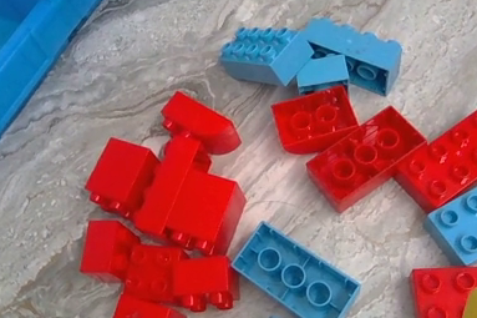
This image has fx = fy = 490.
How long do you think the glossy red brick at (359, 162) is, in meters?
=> 0.066 m.
